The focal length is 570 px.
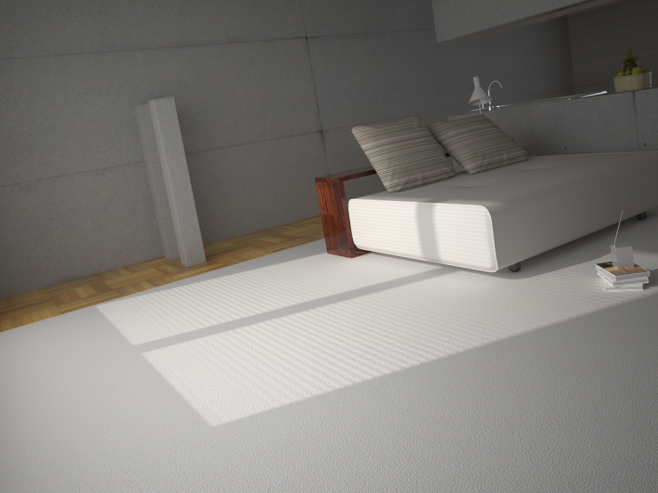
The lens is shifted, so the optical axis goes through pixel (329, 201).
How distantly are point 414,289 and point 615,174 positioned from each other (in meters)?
1.83

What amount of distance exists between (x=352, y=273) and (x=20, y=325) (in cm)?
268

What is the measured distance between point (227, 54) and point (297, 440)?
214 inches

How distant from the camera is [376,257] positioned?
4822 mm

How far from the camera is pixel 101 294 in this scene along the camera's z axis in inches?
202

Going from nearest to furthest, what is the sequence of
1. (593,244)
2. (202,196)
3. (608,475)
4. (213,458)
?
(608,475), (213,458), (593,244), (202,196)

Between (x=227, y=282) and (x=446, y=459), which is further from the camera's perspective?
(x=227, y=282)

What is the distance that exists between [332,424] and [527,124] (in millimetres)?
5070

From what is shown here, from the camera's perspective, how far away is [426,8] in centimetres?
843

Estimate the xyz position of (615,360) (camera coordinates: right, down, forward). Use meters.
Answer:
(1.23, 0.68, 2.43)

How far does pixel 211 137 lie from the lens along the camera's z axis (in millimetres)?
6730

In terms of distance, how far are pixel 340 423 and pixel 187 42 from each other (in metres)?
5.33

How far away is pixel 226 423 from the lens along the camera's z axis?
2432 mm

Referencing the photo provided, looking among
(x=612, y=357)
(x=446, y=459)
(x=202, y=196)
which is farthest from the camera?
(x=202, y=196)

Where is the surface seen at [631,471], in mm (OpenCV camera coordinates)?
(926, 829, 1739)

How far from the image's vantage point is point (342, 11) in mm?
7646

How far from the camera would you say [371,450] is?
81.3 inches

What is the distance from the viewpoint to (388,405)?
2.37 metres

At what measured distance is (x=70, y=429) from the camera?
262 centimetres

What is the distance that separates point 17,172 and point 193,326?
3.10 m

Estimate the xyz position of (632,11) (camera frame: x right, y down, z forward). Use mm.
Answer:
(4927, -3084, 9218)

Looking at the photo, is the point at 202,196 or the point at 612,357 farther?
the point at 202,196

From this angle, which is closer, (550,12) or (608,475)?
(608,475)
